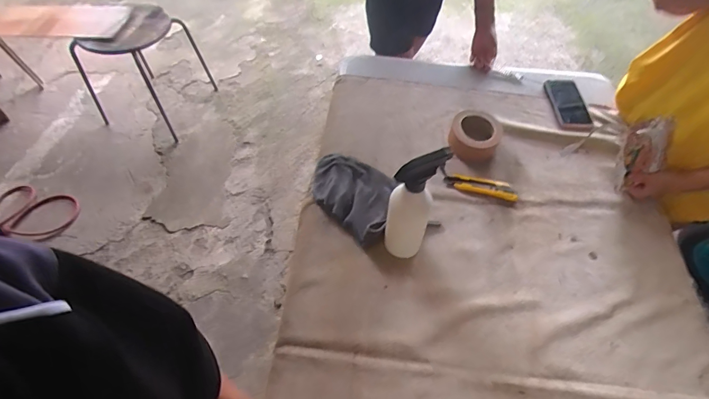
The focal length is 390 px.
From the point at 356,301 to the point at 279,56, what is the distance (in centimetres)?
205.2

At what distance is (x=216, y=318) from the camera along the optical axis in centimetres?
142.4

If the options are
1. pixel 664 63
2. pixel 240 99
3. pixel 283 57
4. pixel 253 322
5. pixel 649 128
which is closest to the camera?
pixel 649 128

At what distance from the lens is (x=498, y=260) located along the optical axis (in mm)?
726

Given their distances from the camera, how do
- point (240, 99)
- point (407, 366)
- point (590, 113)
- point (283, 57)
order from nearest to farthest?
point (407, 366) < point (590, 113) < point (240, 99) < point (283, 57)

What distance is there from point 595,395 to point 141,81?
8.179 feet

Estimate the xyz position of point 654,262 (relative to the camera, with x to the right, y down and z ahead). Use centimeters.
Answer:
(55.1, 11.6, 72.4)

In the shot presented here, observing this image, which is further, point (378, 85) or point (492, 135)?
point (378, 85)

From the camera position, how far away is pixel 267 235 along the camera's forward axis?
5.345 feet

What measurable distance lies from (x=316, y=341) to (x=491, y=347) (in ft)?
0.926

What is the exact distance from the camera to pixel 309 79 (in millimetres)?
2217

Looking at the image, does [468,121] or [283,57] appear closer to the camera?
[468,121]

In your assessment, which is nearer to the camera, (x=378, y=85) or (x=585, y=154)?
(x=585, y=154)

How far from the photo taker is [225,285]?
149.3cm

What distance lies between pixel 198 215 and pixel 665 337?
5.130 feet

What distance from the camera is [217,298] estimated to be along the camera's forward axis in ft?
4.849

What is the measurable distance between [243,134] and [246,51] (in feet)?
2.317

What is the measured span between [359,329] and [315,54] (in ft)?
6.588

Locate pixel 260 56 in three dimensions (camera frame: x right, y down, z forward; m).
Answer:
(-0.556, -0.842, 2.318)

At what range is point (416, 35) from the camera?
4.215 feet

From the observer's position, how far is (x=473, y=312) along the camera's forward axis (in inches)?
26.12

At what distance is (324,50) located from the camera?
235.1 centimetres

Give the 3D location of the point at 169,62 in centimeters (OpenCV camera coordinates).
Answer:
(-111.8, -83.0, 238.2)
